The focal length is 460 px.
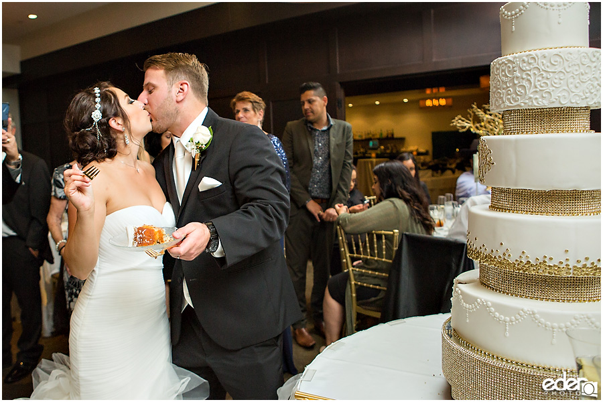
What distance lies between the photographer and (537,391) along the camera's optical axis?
0.90m

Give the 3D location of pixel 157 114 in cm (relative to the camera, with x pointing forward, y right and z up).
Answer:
(161, -51, 30)

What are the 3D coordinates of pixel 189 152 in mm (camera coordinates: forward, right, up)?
(1585, -388, 168)

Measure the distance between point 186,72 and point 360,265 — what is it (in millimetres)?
1688

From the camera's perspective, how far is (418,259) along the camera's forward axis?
90.0 inches

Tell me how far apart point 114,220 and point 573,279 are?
1298mm

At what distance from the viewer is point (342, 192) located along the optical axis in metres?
3.75

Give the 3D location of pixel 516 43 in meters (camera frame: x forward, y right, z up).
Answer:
(1.00, 0.47, 0.34)

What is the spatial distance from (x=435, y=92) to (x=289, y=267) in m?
7.18

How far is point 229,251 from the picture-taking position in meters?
1.35

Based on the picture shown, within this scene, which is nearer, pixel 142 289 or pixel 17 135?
pixel 142 289

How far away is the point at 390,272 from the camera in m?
2.36

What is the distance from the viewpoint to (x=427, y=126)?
10.7 meters

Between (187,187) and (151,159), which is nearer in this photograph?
(187,187)

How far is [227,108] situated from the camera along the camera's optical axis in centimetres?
432

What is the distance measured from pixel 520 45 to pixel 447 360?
724 mm

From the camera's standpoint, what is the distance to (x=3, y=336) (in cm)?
304

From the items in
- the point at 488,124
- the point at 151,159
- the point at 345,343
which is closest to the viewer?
the point at 345,343

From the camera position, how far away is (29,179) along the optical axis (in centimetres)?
278

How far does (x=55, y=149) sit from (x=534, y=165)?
888cm

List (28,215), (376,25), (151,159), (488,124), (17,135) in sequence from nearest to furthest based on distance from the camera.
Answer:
(151,159) < (28,215) < (488,124) < (376,25) < (17,135)

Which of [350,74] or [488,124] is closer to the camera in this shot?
[488,124]

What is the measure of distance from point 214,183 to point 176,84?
1.28 feet
